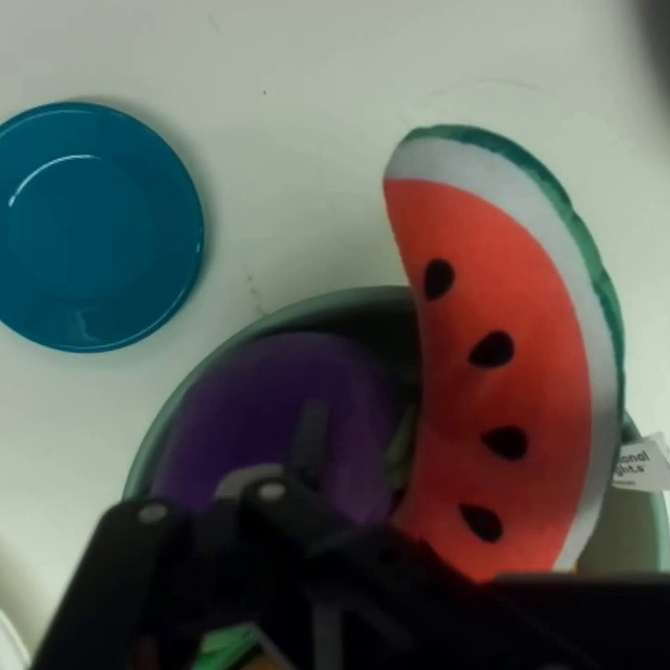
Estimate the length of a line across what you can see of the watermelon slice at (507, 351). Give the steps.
True size ≈ 4.5 cm
Opposite edges: (423, 354), (623, 348)
Size in pixels = sqrt((623 - 423)^2 + (354 - 348)^2) = 200 px
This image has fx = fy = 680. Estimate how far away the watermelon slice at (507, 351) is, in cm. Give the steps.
Depth = focal length * true size / size in pixels = 680 * 4.5 / 200 = 15.3 cm
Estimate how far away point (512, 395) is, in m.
0.15
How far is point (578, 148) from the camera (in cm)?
28.5
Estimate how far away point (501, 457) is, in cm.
15.8
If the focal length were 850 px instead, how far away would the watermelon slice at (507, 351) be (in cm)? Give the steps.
Depth = focal length * true size / size in pixels = 850 * 4.5 / 200 = 19.1 cm
